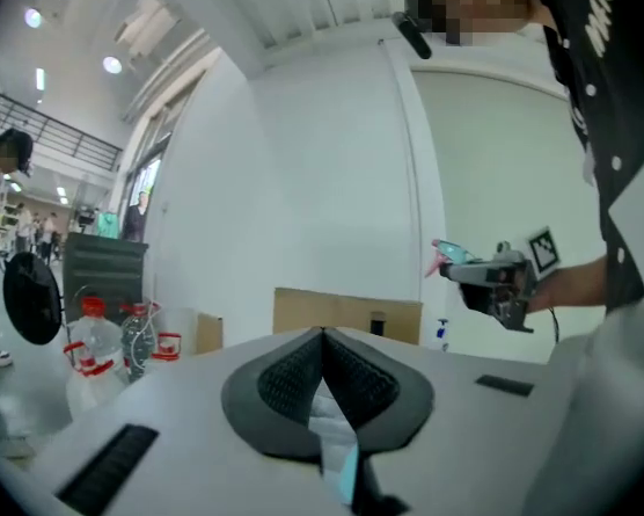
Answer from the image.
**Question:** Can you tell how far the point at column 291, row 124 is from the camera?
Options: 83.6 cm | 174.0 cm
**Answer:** 83.6 cm

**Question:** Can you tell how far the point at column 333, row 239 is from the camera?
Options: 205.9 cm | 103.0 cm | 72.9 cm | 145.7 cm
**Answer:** 72.9 cm

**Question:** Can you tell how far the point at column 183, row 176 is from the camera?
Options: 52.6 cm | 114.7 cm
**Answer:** 114.7 cm

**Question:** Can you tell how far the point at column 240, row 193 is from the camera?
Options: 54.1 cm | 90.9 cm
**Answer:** 90.9 cm

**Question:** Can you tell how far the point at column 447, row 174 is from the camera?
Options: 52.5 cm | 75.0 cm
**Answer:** 75.0 cm

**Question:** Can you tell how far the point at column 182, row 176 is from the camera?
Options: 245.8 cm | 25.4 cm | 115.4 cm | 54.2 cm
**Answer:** 115.4 cm

